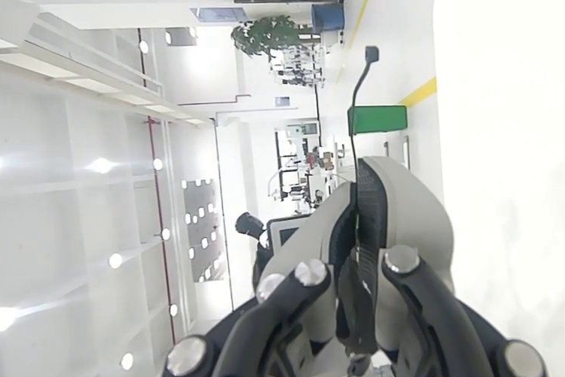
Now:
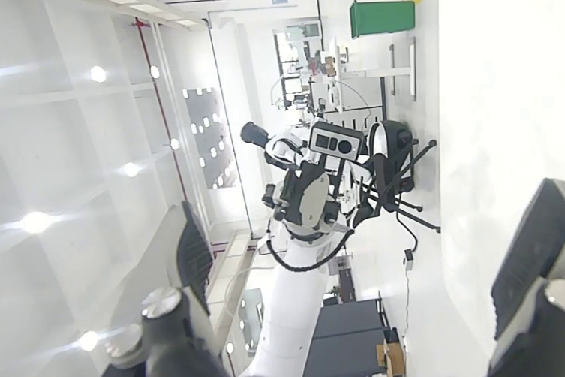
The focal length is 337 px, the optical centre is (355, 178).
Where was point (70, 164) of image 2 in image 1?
[53, 254]
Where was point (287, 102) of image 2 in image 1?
[284, 193]
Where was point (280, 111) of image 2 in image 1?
[276, 202]
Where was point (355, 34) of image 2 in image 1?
[352, 133]
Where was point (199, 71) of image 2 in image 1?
[201, 164]
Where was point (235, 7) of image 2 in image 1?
[241, 109]
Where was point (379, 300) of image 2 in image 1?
out of view
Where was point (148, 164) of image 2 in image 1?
[135, 254]
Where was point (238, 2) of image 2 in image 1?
[244, 105]
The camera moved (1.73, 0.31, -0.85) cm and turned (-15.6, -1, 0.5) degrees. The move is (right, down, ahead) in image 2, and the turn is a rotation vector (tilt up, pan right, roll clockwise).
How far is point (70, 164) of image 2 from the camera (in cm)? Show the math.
Same point in image 1: (53, 254)
Lens distortion: small
Corrected for the turn = (53, 254) rotated by (15.6, 1, -0.5) degrees = (71, 163)
Disparity in x = 71 − 70 = 1 px, too small to triangulate
Depth ≈ 492.7 cm
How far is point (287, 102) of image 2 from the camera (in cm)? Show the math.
Same point in image 1: (284, 193)
Lens distortion: small
Corrected for the turn = (284, 193) rotated by (15.6, 1, -0.5) degrees = (288, 101)
Disparity in x = 288 − 287 = 1 px, too small to triangulate
Depth ≈ 674.0 cm
